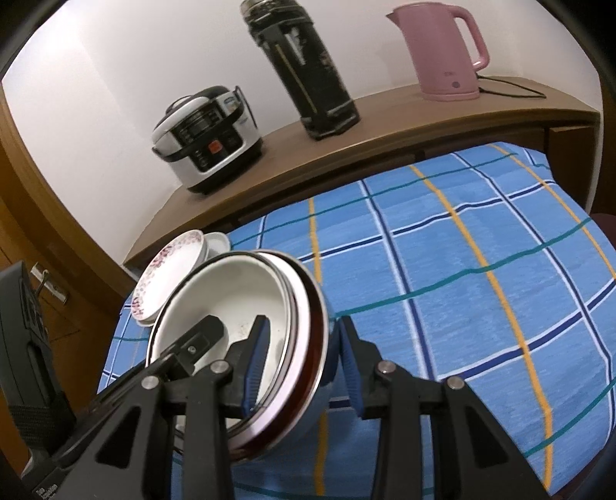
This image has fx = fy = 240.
### How far back from the lens is the surface at (132, 227)?
Options: 35.3 centimetres | 55.8 centimetres | 22.3 centimetres | 14.1 centimetres
55.8 centimetres

### For this image, determine the depth of the surface at (112, 257).
Options: 195.0 centimetres | 76.1 centimetres | 121.8 centimetres | 47.6 centimetres
47.6 centimetres

### Depth of the surface at (416, 214) from the viewer?
Options: 15.9 centimetres | 23.2 centimetres
23.2 centimetres

